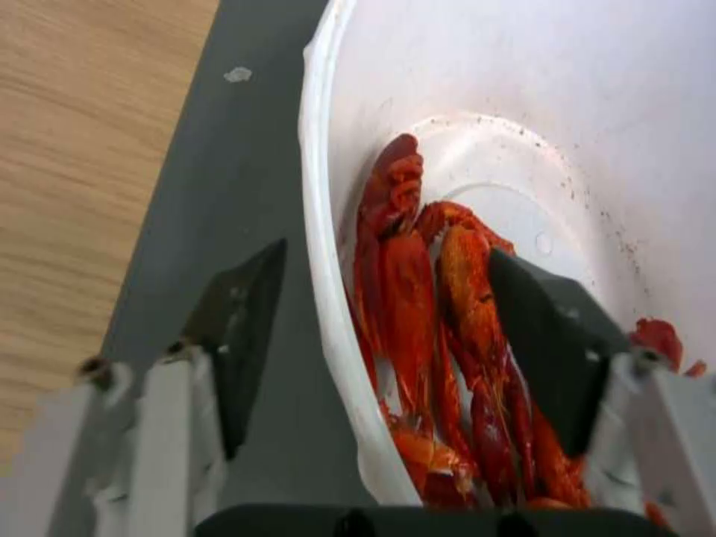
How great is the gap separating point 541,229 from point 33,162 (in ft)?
0.920

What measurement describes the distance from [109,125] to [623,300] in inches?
11.83

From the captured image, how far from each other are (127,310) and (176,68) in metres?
0.114

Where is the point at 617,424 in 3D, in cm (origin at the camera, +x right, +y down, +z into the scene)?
(6.2, 2.7, 8.5)

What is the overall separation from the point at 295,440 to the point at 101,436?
0.106m

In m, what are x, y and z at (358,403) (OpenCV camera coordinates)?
(0.000, 0.027, 0.096)

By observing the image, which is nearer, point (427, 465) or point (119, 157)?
point (427, 465)

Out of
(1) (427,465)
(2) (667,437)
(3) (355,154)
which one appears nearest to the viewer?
(2) (667,437)

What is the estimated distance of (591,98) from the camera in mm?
200

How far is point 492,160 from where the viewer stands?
8.68 inches

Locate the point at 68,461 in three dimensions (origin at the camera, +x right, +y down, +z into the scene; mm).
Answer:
(-54, 27, 67)

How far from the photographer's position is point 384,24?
15.3cm

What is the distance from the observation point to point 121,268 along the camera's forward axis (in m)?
0.177

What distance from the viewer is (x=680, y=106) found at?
181mm

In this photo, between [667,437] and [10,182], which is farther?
[10,182]

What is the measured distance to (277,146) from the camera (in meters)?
0.213

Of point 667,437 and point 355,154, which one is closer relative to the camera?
point 667,437

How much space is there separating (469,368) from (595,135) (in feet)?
0.433

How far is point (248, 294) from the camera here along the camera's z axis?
105 millimetres

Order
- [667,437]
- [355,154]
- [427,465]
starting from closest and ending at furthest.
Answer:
[667,437] → [427,465] → [355,154]

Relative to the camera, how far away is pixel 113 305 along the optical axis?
172 millimetres

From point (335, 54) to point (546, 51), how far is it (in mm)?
136

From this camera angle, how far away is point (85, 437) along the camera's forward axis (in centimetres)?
7.1
